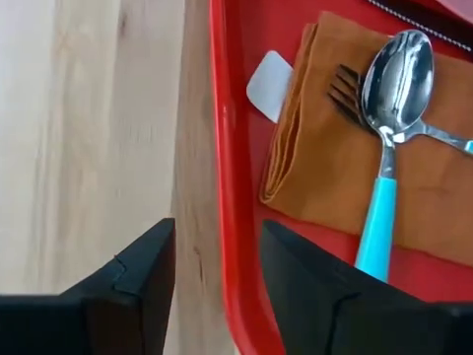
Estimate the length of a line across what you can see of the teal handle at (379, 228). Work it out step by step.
Physical span ≈ 1.5 cm
Edges: (365, 226), (392, 230)
Apparent span = √((392 - 365)² + (230 - 226)²) = 27 px
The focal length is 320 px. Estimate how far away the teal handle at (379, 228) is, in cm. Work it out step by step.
Distance from the camera = focal length · physical span / apparent span = 320 · 1.5 / 27 = 17.8 cm
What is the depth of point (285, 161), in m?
0.18
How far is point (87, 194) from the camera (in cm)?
20.1
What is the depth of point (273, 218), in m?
0.19
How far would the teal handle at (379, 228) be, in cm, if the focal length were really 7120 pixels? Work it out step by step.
Distance from the camera = focal length · physical span / apparent span = 7120 · 1.5 / 27 = 395.6 cm
